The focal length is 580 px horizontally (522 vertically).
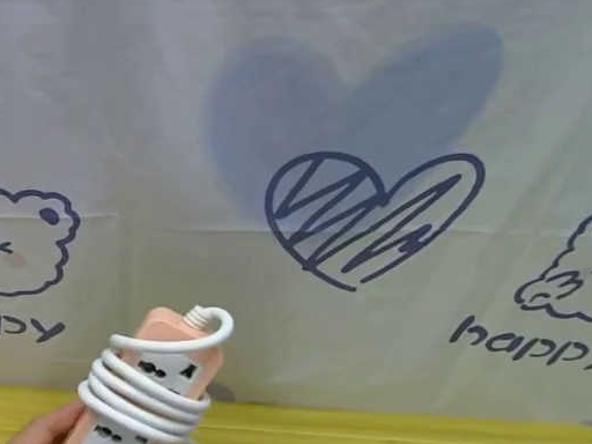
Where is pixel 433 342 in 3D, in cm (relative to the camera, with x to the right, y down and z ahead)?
(14.6, 14.9, 68.0)

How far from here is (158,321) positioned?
302 mm

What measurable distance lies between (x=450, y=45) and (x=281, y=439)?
473mm

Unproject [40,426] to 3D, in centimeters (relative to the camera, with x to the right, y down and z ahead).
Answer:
(-14.6, 13.2, 30.5)

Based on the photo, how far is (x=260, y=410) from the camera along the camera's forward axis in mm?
705

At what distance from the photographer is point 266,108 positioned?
477 millimetres

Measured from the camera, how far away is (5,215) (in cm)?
50.1

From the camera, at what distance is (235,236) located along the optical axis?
551 millimetres

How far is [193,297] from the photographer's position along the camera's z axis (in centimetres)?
58.7

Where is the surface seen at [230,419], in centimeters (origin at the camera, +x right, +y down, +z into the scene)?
(-7.4, 26.4, 68.3)

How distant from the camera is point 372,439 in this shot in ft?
2.278

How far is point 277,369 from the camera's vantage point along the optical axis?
0.681 meters

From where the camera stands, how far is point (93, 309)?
58.6 cm
